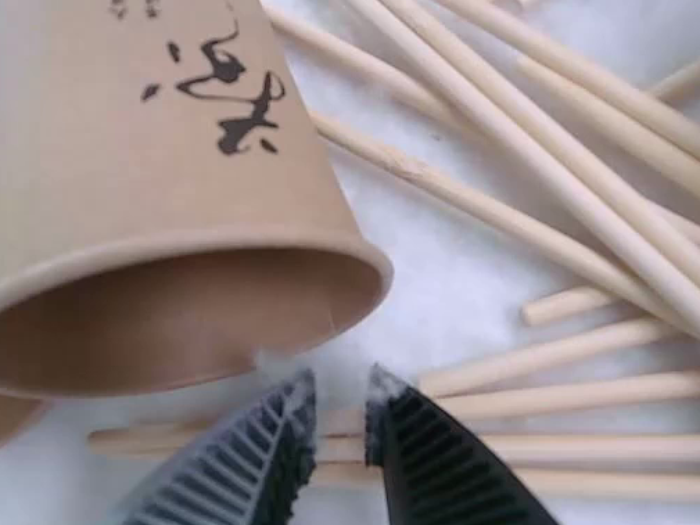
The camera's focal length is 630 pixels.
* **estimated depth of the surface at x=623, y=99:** 12.1 centimeters.
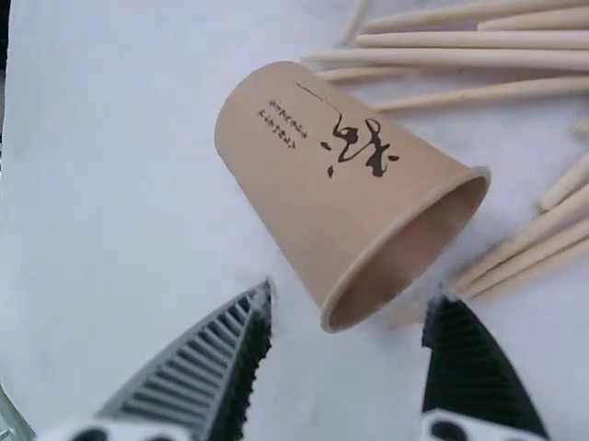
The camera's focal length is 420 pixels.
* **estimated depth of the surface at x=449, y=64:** 14.2 centimeters.
